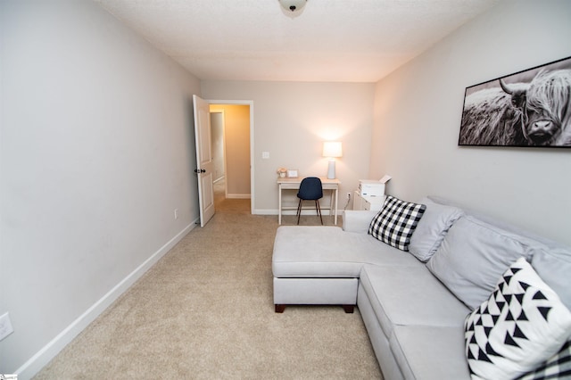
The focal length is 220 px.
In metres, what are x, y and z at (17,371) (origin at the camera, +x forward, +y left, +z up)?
(1.19, 1.43, -0.97)

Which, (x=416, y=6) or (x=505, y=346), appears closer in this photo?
(x=505, y=346)

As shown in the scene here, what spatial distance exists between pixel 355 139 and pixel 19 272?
400 cm

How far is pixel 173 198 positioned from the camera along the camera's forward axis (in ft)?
9.33

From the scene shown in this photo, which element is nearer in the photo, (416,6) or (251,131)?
(416,6)

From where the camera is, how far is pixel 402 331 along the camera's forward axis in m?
1.08

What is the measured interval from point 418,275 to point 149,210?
2.51 meters

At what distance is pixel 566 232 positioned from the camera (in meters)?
1.17

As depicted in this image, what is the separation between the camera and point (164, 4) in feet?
5.42

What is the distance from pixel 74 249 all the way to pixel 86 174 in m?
0.52

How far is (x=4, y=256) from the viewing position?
44.4 inches

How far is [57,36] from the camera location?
137 cm

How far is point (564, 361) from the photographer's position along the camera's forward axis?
707 millimetres

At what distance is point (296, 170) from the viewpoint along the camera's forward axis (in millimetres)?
3973

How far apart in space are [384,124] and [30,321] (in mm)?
4000

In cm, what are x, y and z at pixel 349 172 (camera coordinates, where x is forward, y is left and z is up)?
(400, -115, 31)

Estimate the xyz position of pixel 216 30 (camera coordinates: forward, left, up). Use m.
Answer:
(2.04, 0.63, 1.46)

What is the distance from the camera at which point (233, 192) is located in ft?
17.7

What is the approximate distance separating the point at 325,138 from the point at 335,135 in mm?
193

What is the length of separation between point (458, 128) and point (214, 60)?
8.99 feet

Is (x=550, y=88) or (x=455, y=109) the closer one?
(x=550, y=88)

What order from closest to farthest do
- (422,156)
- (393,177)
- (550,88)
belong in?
1. (550,88)
2. (422,156)
3. (393,177)

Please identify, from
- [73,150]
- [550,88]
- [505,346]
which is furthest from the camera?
[73,150]
